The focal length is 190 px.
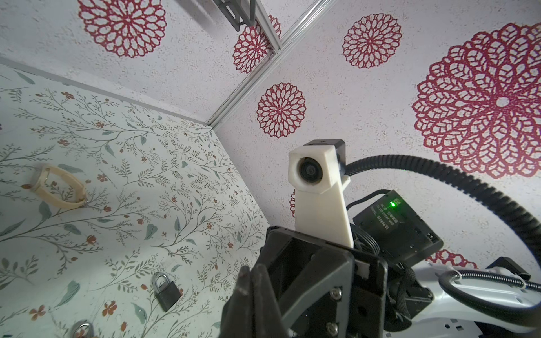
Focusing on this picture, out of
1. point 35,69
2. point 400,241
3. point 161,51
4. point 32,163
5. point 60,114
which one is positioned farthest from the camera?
point 161,51

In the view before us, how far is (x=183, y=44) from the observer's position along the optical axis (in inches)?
21.33

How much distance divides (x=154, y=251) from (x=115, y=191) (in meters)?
0.127

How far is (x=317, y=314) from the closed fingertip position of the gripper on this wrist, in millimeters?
71

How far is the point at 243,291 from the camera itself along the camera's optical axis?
0.073 metres

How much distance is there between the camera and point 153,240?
351 millimetres

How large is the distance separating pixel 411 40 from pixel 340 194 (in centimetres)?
70.4

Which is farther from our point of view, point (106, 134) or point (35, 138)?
point (106, 134)

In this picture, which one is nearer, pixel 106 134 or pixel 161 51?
pixel 106 134

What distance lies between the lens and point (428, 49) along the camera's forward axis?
0.557 meters

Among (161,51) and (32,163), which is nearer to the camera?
(32,163)

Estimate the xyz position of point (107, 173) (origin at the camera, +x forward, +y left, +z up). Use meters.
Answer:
(0.361, 0.279, -0.010)

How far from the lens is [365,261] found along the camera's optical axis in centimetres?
13.9

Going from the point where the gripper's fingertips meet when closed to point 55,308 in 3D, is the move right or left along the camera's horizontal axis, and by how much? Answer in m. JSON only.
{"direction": "left", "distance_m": 0.228}

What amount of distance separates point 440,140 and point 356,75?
1.015 ft

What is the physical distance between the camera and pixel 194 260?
1.285 ft

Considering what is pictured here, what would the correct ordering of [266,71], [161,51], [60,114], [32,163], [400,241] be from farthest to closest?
[266,71] → [161,51] → [60,114] → [32,163] → [400,241]

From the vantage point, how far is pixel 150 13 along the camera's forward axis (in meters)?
0.443

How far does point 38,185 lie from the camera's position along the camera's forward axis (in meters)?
0.253

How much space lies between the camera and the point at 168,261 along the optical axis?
0.350m

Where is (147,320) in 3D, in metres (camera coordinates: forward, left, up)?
(0.275, 0.155, -0.209)

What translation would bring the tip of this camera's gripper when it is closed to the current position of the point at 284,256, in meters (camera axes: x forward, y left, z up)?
(0.055, -0.024, -0.015)

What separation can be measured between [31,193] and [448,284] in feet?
1.849

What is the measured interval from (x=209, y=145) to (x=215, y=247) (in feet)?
1.276

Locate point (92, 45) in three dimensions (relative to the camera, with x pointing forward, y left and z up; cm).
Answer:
(42.8, 36.6, 26.0)

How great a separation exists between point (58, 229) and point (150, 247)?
0.127 m

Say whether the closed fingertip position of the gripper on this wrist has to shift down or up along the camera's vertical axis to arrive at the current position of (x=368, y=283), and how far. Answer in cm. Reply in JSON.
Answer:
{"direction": "down", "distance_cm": 2.8}
